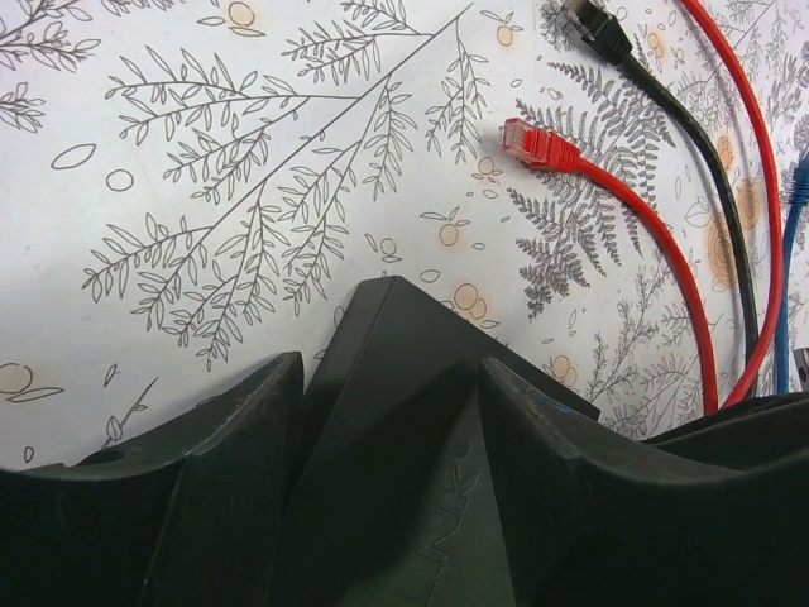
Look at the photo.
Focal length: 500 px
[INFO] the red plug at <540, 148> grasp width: 0.6 inches
